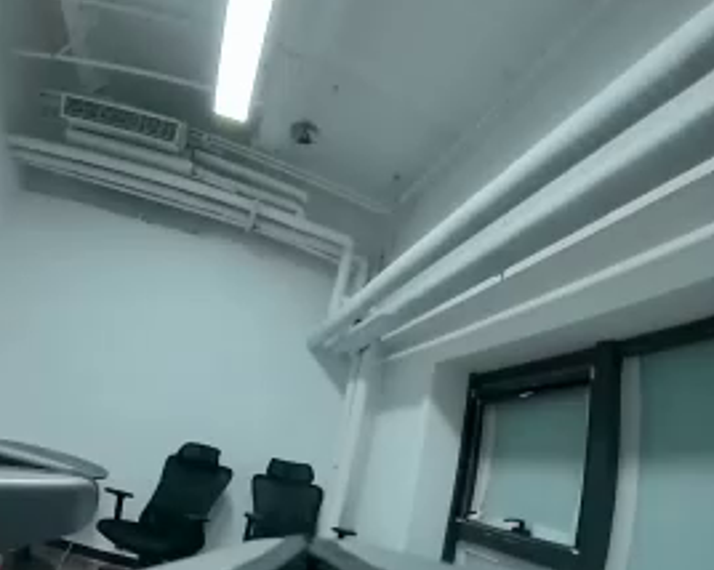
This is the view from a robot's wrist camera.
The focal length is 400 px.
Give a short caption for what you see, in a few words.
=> Office corner with exposed white pipes
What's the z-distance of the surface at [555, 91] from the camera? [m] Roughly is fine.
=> About 1.9 m
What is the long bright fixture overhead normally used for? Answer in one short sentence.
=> It is used to light up the room.
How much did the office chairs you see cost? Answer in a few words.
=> I can't tell from a photo.
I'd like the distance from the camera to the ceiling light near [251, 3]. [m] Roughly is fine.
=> About 1.5 m
